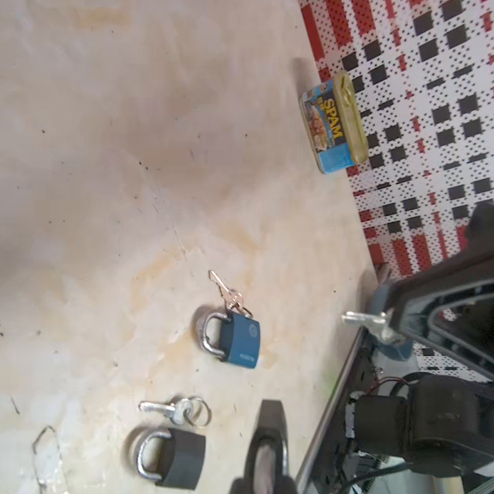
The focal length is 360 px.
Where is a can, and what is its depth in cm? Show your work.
Location: (331, 114)
Endpoints: (306, 128), (359, 116)
Span in the image = √((359 - 306)² + (128 - 116)²) = 54 px
True span ≈ 6.4 cm
Distance from the camera = focal length · true span / span in the image = 360 · 6.4 / 54 = 42.7 cm
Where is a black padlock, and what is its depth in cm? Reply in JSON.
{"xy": [181, 456], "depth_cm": 22.4}
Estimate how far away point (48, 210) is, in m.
0.187
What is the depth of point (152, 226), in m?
0.239
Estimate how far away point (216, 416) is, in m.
0.269
